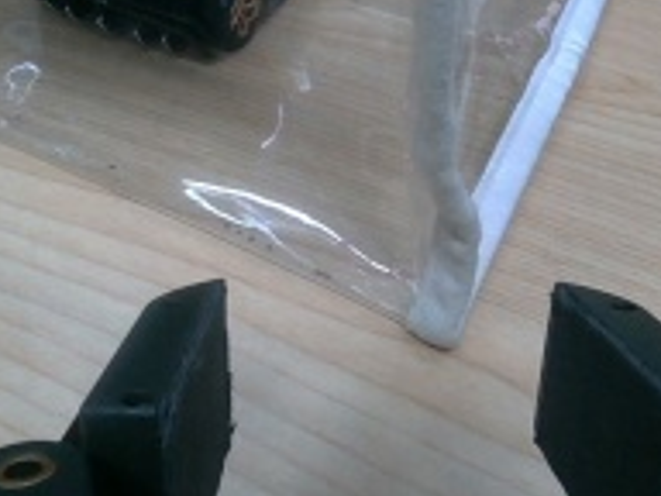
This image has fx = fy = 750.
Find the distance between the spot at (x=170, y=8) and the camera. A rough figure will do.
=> Around 20 centimetres
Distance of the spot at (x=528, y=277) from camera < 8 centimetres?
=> No
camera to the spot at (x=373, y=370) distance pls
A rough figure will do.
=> Around 15 centimetres
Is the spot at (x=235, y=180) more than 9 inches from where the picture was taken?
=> No
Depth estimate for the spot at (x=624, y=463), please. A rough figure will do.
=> Around 8 centimetres
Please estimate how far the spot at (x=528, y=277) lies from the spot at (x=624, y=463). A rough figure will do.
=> Around 9 centimetres
